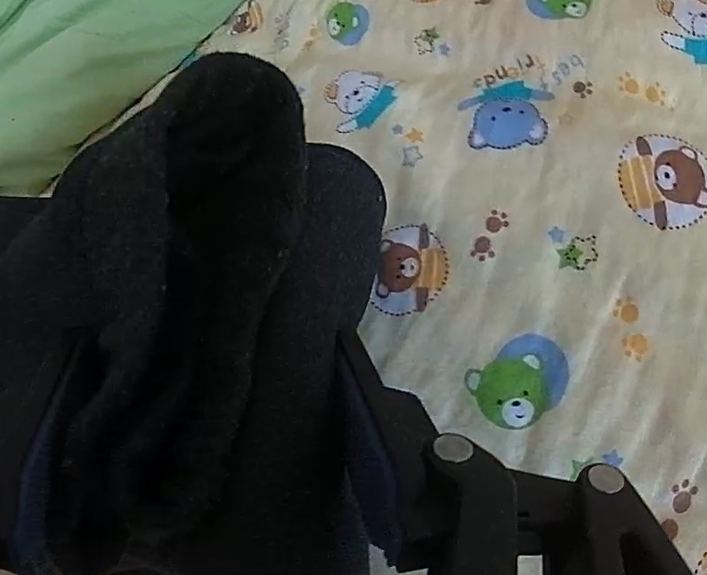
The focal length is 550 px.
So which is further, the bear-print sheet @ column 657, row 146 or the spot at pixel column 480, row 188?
The spot at pixel column 480, row 188.

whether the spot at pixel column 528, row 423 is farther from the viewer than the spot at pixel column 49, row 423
Yes.

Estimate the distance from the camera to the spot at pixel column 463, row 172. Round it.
18 centimeters.

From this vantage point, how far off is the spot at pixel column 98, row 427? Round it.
9 centimeters.

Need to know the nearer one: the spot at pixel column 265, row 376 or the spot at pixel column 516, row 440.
The spot at pixel column 265, row 376.

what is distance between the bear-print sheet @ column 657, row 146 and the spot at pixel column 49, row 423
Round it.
17 centimeters.

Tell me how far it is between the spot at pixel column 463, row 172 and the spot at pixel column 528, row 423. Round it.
8 centimeters.

